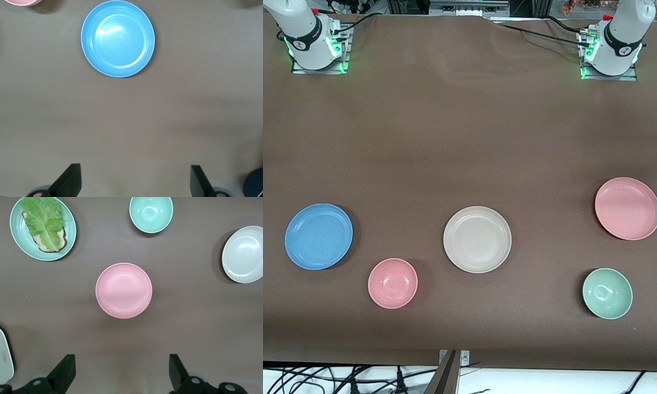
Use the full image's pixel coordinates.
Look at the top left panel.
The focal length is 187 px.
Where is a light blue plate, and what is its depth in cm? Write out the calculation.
Location: (117, 38)
Opposite edges: (100, 4), (135, 73)
Span in the image = √((135 − 100)² + (73 − 4)²) = 77 px
Real span ≈ 20.1 cm
Distance from the camera = focal length × real span ÷ span in the image = 187 × 20.1 ÷ 77 = 48.8 cm
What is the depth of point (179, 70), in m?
0.537
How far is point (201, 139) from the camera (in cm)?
59.2
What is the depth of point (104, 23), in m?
0.499
